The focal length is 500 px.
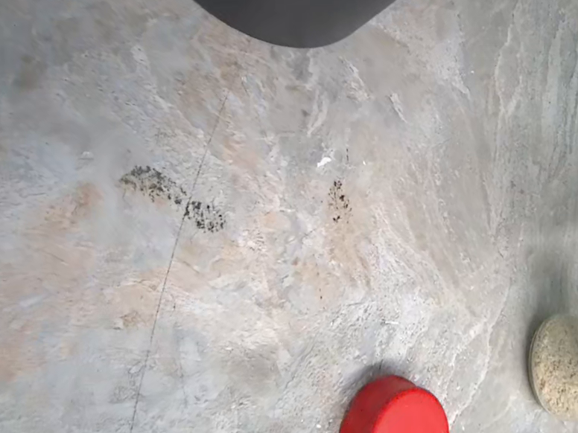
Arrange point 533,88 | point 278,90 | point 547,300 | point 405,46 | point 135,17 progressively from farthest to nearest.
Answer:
point 533,88, point 547,300, point 405,46, point 278,90, point 135,17

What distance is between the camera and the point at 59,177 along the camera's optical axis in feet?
0.977

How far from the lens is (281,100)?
0.348m

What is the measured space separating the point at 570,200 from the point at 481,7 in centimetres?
20.4

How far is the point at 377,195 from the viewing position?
367mm

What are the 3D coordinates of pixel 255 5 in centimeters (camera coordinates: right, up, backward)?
(-1.7, 11.6, -30.8)

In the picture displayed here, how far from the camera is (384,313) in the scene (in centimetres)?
35.9

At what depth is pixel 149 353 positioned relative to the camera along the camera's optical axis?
302 mm

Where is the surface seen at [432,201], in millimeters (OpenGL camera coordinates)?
(114, 11, -387)

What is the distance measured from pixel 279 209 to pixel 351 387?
12.0 centimetres

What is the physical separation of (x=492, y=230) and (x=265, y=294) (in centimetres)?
20.4

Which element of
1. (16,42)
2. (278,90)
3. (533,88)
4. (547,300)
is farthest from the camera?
(533,88)

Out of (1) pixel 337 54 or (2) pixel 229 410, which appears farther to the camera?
(1) pixel 337 54

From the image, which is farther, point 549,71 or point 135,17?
point 549,71

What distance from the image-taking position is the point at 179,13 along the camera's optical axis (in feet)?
1.082

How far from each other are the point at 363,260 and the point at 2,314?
192 millimetres

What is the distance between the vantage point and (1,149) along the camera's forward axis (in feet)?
0.952

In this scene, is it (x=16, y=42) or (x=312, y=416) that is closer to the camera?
(x=16, y=42)

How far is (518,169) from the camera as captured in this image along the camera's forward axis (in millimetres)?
432

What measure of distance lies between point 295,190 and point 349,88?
3.35 inches

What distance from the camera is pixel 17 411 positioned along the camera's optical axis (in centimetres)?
28.0

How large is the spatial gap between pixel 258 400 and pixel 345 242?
105 mm

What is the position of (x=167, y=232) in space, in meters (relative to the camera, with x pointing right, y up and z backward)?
(-0.061, -0.007, -0.312)
